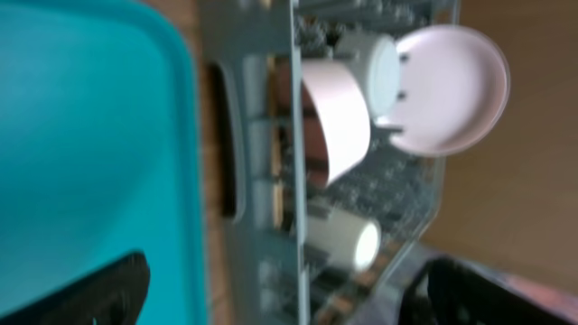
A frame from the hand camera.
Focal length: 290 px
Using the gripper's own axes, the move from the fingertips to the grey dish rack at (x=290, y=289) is 1 mm to the right, 159 mm down and 128 mm forward.
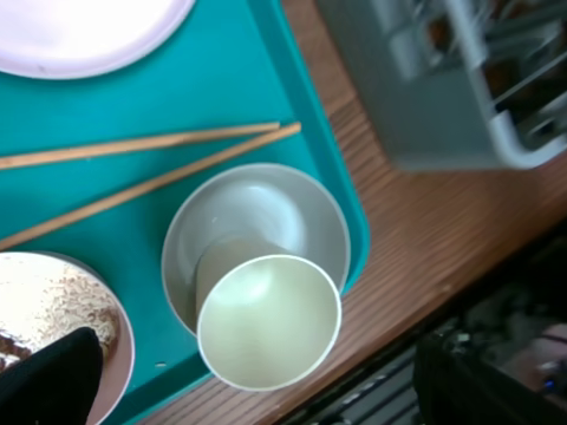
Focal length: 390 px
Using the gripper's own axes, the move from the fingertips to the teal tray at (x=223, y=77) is 24 mm to the left, 42 mm up and 199 mm forward.
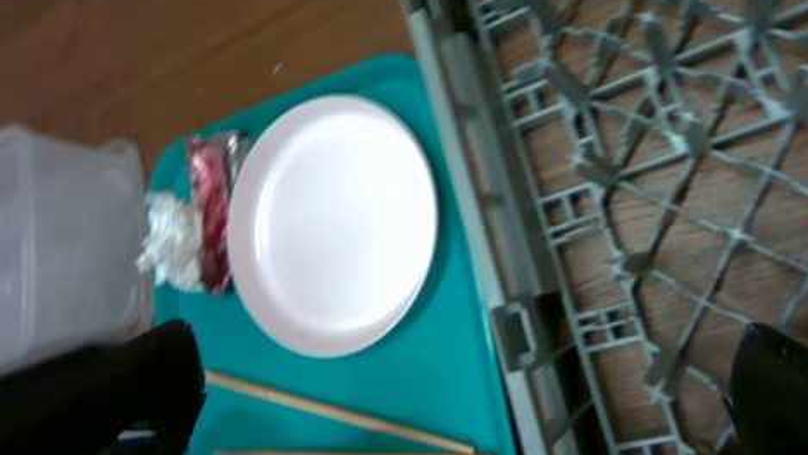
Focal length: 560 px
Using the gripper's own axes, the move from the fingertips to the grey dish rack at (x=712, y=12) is 141 mm to the right, 9 mm up and 253 mm forward.
